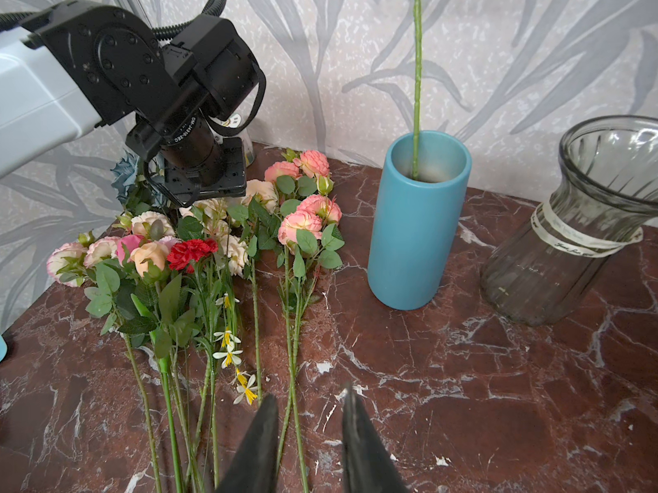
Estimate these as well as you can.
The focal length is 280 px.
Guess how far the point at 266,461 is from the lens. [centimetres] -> 6.6
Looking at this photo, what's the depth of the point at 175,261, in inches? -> 15.1
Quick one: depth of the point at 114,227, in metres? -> 0.565
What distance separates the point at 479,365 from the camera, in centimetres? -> 35.9
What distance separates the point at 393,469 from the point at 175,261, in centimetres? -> 39.9
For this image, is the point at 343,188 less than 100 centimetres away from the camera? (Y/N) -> Y.
